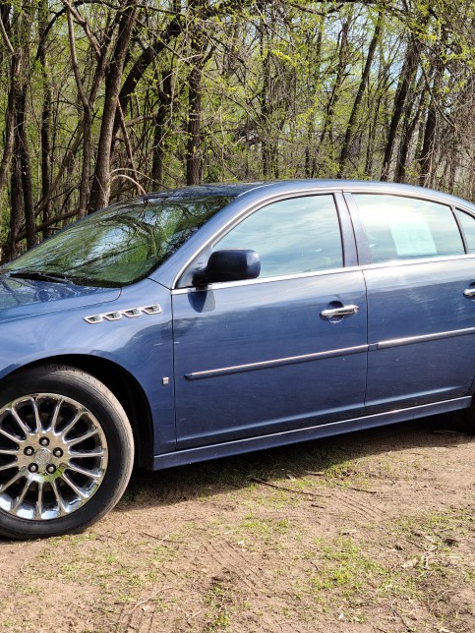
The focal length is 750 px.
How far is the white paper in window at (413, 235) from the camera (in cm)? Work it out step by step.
Edge pixels: (391, 235), (432, 235)
Physical size ≈ 24.3 cm
Apparent size = 432 - 391 = 41 px
Depth = focal length × physical size / apparent size = 750 × 24.3 / 41 = 444.5 cm
